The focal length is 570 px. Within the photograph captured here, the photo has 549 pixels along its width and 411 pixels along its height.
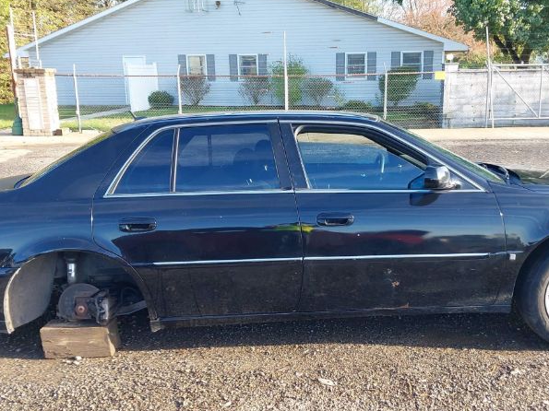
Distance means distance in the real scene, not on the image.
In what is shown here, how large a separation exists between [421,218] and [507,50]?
78.4ft

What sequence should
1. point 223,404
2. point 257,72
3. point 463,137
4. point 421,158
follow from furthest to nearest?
point 257,72, point 463,137, point 421,158, point 223,404

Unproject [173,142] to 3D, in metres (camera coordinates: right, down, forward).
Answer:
(-0.65, -0.41, 3.76)

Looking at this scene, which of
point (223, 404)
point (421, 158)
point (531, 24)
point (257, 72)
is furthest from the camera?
point (257, 72)

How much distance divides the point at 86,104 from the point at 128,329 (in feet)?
82.3

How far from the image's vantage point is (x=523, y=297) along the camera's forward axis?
358 cm

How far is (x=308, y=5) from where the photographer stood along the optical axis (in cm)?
2421

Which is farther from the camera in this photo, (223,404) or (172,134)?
(172,134)

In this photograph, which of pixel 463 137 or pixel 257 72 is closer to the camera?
pixel 463 137

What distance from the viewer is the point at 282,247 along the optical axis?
349 centimetres

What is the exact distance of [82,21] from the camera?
1018 inches

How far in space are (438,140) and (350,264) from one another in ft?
43.7

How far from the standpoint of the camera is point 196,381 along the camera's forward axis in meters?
3.39

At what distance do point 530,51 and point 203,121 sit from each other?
23.5m

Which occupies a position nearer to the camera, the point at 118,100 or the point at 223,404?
the point at 223,404

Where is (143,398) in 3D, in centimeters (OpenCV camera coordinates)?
(-73, 108, 323)

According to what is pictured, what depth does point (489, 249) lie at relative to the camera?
3.50 metres

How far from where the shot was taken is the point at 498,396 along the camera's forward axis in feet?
10.2

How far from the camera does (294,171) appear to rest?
3.65 m

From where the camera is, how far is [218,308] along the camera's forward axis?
3608mm

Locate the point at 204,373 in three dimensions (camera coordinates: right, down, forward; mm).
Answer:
(-424, 1023, 3484)

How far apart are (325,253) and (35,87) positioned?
51.1 ft

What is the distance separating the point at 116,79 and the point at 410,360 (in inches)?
1005
